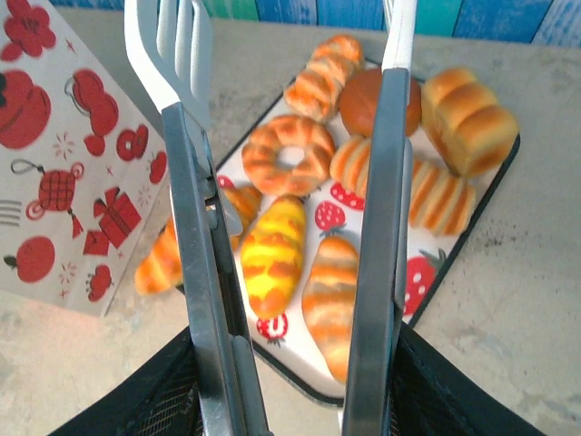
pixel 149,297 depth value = 37.7 centimeters
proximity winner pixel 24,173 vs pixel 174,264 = pixel 24,173
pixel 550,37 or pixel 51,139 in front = pixel 51,139
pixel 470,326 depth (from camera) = 31.8 centimeters
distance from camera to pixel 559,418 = 28.1 centimeters
